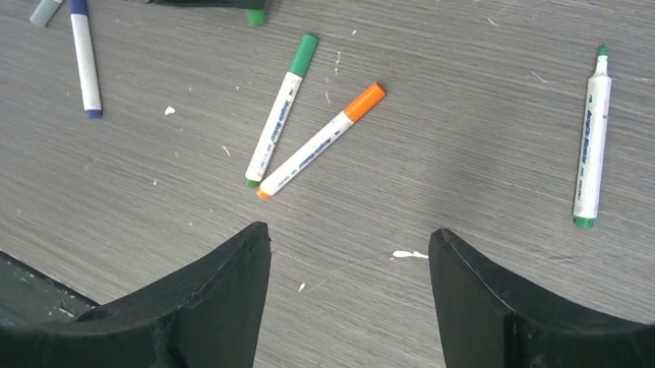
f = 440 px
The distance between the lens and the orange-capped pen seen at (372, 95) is 30.6 cm.
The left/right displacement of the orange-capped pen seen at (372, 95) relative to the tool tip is 1.5 cm right.
